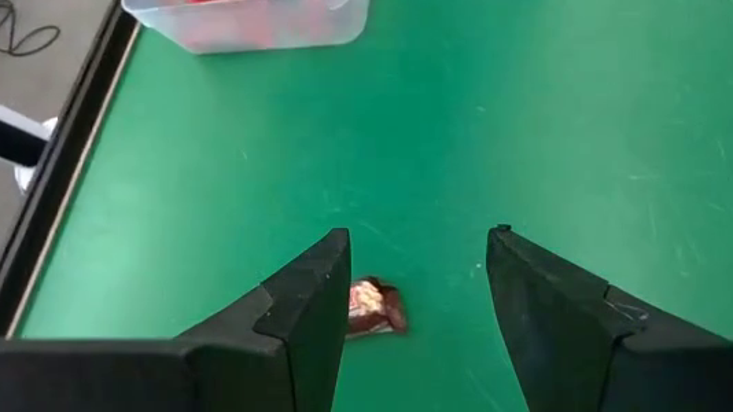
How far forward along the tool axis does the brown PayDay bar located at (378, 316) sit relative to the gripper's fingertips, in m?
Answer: 0.111 meters.
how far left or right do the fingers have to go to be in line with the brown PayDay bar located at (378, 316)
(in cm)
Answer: Left: 1.2 centimeters.
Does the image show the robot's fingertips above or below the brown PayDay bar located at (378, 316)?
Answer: Above.
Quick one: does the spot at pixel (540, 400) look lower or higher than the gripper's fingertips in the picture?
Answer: Lower.
